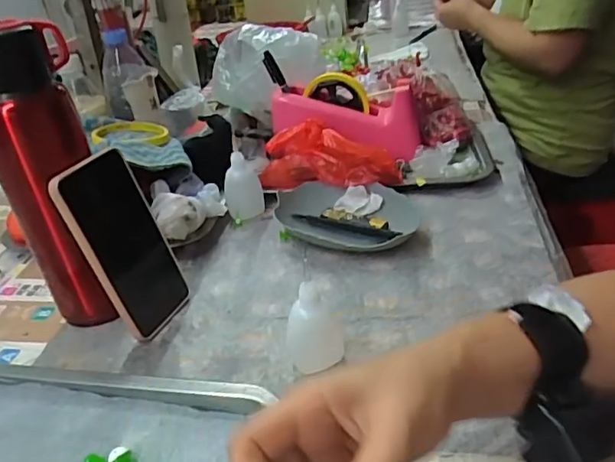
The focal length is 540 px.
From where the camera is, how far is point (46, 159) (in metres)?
0.436

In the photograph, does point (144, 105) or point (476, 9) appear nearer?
point (144, 105)

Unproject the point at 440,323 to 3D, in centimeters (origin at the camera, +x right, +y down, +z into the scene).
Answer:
(11.3, 7.9, 45.6)

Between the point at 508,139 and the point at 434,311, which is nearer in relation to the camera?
the point at 434,311

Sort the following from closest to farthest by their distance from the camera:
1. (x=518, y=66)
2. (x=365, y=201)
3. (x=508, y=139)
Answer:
(x=365, y=201)
(x=508, y=139)
(x=518, y=66)

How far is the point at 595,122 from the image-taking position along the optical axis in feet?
3.480

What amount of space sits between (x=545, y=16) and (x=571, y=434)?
0.856 meters

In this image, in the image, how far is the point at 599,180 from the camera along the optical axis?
1134 mm

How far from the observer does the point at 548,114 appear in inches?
41.38

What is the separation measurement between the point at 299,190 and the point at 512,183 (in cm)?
25.2

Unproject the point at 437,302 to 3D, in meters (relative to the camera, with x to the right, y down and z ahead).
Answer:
(0.115, 0.063, 0.475)

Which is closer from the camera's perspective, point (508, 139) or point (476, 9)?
point (508, 139)

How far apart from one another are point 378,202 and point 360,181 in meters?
0.033

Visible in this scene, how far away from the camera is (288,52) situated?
69.6 cm

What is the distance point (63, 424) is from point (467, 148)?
0.557 meters

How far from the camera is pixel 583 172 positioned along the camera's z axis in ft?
3.641

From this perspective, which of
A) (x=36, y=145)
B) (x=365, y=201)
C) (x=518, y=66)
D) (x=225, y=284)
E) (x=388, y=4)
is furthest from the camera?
(x=388, y=4)

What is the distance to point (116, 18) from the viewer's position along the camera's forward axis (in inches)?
29.97

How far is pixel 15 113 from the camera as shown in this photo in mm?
407

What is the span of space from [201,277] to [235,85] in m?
0.280

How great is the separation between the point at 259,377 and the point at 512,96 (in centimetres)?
85.7

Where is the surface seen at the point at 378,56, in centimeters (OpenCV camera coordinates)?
(15.4, -38.0, 117.1)

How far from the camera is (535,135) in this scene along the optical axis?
3.488 ft
